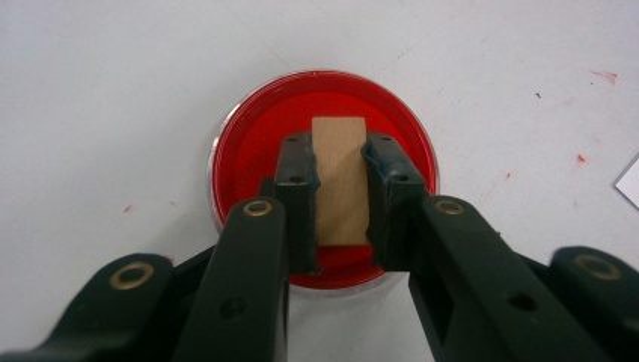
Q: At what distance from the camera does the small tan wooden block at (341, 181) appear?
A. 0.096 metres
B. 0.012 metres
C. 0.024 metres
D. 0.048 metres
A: A.
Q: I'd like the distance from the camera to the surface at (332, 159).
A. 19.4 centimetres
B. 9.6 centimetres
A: B.
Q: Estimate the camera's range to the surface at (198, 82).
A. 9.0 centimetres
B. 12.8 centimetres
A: B.
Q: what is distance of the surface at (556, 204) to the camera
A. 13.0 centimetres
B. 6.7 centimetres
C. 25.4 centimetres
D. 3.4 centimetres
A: A.
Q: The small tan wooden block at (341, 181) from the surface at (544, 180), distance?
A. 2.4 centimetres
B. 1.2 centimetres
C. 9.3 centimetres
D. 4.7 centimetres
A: C.
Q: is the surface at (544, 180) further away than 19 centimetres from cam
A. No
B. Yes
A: A.
